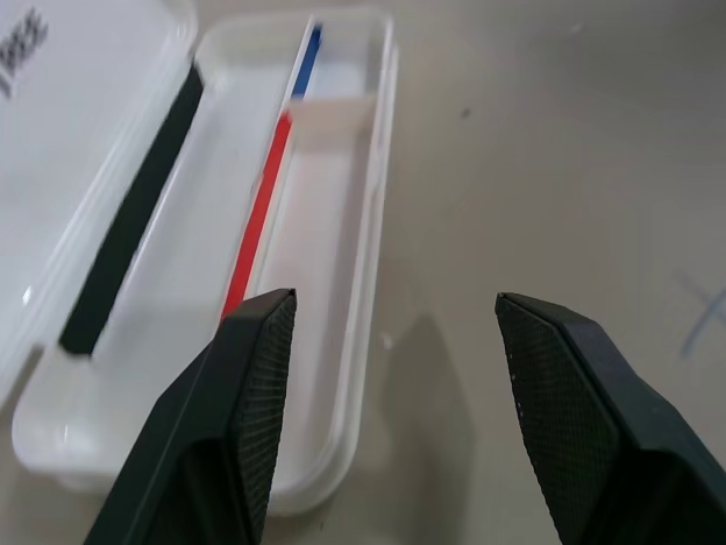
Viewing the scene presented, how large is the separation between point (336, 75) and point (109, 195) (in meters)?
0.10

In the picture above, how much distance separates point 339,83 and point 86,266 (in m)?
0.12

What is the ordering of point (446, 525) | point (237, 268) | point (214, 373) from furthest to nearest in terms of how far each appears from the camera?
point (237, 268) > point (446, 525) > point (214, 373)

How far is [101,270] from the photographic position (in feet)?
0.47

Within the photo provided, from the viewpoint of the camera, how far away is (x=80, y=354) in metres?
0.14

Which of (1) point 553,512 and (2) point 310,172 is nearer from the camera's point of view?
(1) point 553,512

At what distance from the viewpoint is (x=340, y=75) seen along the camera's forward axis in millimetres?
193

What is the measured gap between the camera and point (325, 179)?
0.17 metres

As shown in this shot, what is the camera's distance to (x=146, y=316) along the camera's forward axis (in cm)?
14.3

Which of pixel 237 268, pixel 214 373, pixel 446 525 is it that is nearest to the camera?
pixel 214 373

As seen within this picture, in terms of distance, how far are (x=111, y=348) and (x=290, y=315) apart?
0.253 ft

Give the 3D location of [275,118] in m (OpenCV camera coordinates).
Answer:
(-0.034, -0.060, 0.179)

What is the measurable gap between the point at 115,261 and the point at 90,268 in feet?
0.04

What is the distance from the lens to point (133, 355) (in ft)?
0.45

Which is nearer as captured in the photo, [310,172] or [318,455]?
[318,455]

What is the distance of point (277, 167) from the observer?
16.0 centimetres

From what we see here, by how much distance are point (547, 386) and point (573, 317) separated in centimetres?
1.3

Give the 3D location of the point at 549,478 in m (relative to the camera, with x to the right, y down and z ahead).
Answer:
(0.031, 0.034, 0.075)

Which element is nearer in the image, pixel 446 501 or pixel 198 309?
pixel 446 501

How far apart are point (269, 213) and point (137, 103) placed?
0.07 m

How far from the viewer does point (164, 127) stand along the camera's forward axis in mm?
174

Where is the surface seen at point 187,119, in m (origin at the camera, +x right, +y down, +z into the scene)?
(-0.071, -0.063, 0.186)

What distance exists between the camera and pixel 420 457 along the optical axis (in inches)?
4.38
